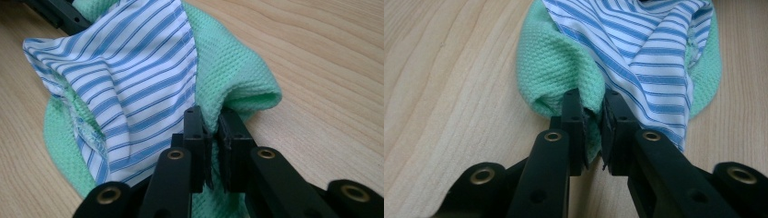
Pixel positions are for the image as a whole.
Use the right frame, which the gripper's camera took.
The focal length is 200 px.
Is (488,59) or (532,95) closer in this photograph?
(532,95)

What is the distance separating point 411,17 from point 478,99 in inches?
3.40

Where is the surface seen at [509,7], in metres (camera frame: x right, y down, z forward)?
(-0.051, -0.077, 0.152)

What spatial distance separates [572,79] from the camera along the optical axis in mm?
95

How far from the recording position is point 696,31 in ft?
0.43

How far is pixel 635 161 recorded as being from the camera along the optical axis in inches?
2.94

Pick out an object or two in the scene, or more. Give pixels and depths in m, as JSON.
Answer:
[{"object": "green waffle-weave cloth", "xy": [559, 67], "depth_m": 0.093}, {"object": "striped cloth", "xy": [652, 54], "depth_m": 0.110}]

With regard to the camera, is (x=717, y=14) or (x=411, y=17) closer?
(x=411, y=17)

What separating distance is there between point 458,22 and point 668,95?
0.15 m

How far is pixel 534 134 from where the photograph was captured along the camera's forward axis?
112 millimetres

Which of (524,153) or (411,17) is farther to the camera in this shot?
(411,17)

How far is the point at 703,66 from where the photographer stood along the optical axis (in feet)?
0.40

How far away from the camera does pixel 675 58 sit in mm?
104

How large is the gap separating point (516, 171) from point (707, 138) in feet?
0.37

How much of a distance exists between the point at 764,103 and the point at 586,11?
0.13 m

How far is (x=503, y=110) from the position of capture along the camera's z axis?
0.12 meters

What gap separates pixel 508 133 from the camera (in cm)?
11.1

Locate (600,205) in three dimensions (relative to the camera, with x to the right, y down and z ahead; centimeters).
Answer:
(1.2, 4.8, 10.0)
